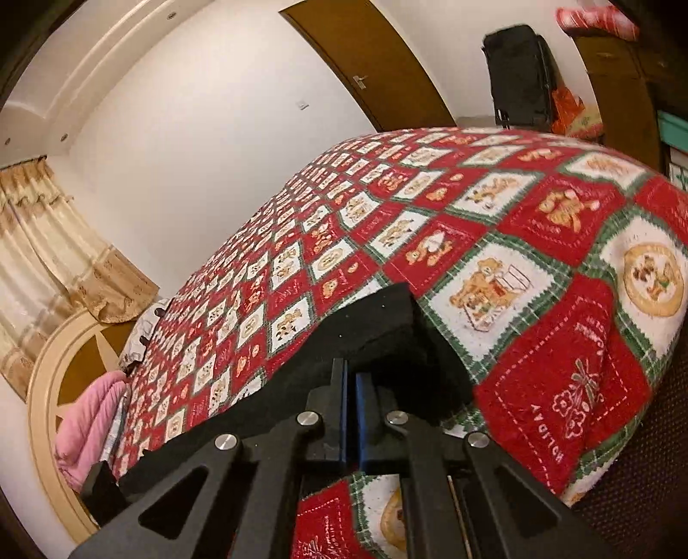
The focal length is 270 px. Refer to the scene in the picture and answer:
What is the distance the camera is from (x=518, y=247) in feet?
0.504

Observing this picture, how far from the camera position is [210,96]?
1.606m

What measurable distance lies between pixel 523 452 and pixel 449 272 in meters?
0.148

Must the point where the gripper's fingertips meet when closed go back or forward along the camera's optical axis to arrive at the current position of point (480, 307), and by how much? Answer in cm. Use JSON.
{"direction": "forward", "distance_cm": 2.3}

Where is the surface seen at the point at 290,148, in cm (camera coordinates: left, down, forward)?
(50.1, -132.6, 207.3)

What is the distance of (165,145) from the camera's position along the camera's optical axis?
1.680 meters

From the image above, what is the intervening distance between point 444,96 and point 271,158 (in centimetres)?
192.9

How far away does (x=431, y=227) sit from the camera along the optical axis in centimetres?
27.3

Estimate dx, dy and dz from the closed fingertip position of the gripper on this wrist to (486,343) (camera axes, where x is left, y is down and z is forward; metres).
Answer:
(-0.078, -0.010, 0.003)

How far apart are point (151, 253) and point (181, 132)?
1.216 meters

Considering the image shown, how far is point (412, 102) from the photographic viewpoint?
81.04 inches

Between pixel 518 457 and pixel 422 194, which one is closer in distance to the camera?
pixel 518 457

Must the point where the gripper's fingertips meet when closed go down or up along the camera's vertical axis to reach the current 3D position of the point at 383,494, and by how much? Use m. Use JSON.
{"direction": "down", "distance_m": 0.074}

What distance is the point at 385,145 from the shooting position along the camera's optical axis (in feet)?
2.512

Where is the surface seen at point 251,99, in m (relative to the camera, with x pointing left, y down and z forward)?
(0.839, -1.732, 1.737)

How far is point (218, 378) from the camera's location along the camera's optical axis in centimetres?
43.5

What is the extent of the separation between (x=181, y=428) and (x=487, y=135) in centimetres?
84.6

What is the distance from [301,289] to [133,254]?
2665mm

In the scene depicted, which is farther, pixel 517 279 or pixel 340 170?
pixel 340 170

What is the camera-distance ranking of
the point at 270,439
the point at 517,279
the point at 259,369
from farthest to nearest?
the point at 259,369 > the point at 517,279 > the point at 270,439

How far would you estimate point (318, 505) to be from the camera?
0.476 feet

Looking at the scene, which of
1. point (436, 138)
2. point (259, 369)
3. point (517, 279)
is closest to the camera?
point (517, 279)

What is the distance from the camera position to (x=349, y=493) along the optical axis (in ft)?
0.438

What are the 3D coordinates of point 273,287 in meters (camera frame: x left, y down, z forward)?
(0.149, -0.016, 0.523)

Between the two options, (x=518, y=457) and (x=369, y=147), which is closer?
(x=518, y=457)

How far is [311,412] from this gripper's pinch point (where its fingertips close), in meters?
0.050

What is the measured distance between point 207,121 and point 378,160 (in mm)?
2038
